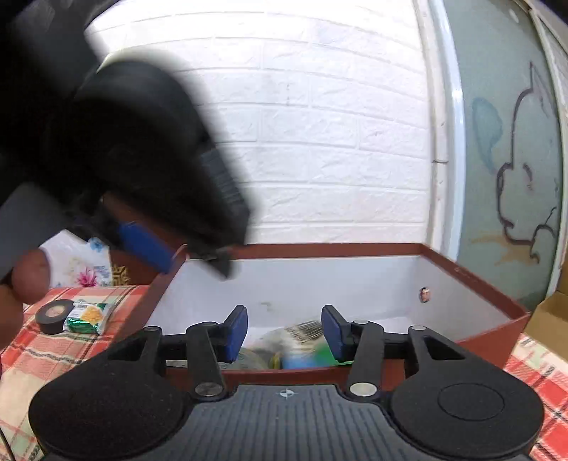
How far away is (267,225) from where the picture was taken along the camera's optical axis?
0.498 m

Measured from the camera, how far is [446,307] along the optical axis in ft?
0.794

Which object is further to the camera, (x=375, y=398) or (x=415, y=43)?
(x=415, y=43)

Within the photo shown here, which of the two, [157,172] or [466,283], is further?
[466,283]

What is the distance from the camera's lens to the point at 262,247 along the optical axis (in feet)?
0.945

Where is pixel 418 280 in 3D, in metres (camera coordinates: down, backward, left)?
(0.041, -0.302, -0.164)

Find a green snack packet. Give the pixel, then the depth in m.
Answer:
(88, 317), 0.264 m

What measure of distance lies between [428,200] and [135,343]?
633 millimetres

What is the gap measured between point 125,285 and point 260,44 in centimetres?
52.5

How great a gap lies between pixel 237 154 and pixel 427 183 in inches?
16.93

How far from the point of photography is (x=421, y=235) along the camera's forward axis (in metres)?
0.573

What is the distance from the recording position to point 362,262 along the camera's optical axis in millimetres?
306

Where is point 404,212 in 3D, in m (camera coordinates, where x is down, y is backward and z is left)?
(-0.080, -0.549, -0.261)

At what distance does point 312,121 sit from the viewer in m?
0.464

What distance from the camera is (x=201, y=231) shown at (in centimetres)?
10.3

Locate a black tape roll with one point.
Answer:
(55, 316)

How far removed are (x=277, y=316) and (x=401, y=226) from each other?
38.6cm

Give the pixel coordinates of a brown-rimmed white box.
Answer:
(471, 280)

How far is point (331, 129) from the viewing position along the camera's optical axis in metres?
0.474
